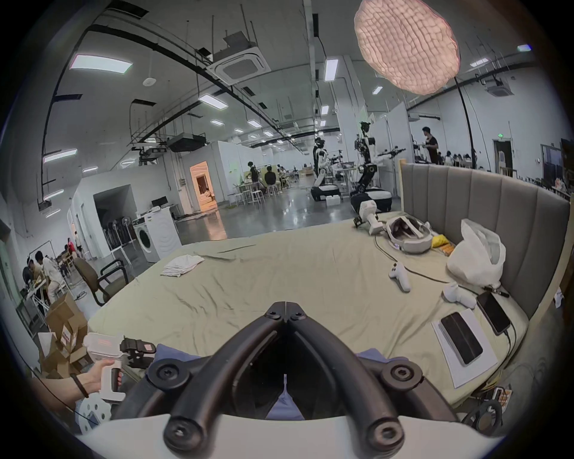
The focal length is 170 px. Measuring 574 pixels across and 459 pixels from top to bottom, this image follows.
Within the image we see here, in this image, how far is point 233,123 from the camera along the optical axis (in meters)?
6.735

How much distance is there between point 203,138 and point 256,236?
7.453 meters

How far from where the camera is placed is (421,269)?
50.5 cm

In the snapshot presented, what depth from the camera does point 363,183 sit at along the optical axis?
8.560 feet

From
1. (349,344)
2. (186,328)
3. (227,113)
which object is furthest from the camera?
(227,113)

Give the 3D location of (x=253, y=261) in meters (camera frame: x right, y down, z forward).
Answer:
(-0.178, 0.166, 0.865)

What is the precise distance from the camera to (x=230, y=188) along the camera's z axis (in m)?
6.908

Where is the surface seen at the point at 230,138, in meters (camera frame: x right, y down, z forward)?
(-2.674, -4.338, 7.062)

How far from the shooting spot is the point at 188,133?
6010 mm

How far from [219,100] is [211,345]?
211.30 inches

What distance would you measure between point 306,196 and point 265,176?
219.6cm

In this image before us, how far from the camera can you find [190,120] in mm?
5773

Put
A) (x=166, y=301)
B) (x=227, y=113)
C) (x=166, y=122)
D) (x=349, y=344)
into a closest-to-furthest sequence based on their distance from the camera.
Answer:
(x=349, y=344) → (x=166, y=301) → (x=166, y=122) → (x=227, y=113)

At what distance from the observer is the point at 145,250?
237.2 cm

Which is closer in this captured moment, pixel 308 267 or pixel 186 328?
pixel 186 328

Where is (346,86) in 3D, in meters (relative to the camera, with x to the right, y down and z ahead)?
(2.173, -5.263, 4.510)

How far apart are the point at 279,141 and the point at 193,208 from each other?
5116 mm

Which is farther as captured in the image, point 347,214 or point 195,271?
point 347,214

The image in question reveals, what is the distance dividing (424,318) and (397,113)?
125.42 inches

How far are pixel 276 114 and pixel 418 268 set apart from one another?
347.24 inches

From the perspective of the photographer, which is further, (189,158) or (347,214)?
(189,158)

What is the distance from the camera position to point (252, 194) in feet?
20.261

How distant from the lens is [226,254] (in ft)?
3.359
